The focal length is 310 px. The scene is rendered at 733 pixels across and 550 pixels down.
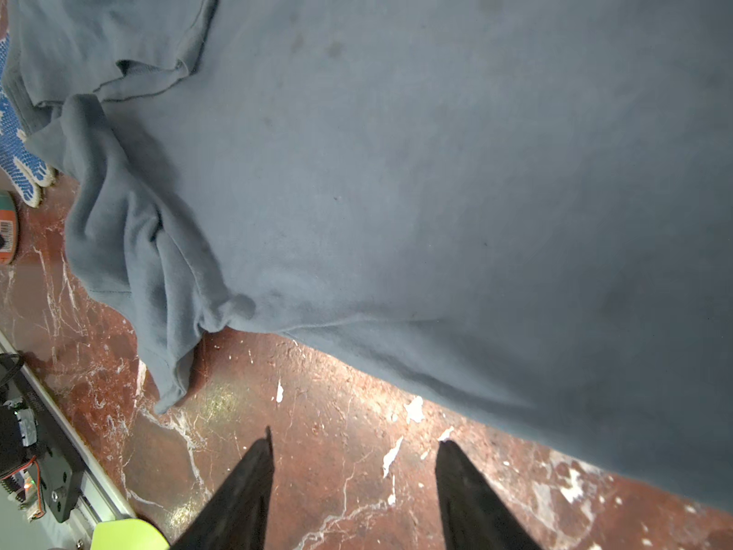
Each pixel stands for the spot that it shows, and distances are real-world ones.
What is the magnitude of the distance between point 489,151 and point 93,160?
243mm

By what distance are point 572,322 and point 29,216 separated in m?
0.49

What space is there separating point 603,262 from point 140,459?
33.9cm

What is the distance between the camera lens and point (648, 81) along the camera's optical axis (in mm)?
113

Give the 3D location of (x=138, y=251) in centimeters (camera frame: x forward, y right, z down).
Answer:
(19.8, -15.2, -1.4)

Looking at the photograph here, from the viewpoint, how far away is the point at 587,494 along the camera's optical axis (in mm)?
125

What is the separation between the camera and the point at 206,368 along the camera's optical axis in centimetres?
21.1

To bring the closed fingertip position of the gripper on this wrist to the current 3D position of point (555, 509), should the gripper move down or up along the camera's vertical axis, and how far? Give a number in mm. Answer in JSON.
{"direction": "down", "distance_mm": 38}

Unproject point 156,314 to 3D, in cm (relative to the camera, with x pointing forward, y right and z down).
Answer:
(20.5, -14.5, 2.6)

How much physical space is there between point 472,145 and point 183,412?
0.25 metres

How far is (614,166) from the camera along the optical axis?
0.385 ft

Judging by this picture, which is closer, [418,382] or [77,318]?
[418,382]

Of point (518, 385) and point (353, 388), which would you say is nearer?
point (518, 385)

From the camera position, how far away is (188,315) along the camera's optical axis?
19.4cm

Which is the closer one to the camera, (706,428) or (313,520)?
(706,428)

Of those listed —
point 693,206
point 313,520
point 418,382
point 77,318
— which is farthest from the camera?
point 77,318

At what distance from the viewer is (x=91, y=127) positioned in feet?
0.67

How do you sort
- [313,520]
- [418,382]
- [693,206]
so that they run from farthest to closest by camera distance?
[313,520]
[418,382]
[693,206]

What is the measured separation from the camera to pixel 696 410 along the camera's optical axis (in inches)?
4.40

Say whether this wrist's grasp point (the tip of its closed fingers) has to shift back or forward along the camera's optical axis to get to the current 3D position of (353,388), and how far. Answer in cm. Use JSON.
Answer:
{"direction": "forward", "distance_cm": 7.1}

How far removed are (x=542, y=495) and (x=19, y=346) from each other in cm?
52.3

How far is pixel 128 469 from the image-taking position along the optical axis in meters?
0.26

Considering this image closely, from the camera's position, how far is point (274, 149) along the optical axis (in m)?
0.17

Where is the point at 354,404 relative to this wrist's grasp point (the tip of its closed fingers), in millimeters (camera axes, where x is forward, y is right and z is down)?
(71, -1, 14)

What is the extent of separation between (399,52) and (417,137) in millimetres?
39

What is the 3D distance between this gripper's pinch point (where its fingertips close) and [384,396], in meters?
0.07

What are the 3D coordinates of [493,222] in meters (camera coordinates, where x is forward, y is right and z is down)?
(0.134, 0.053, -0.021)
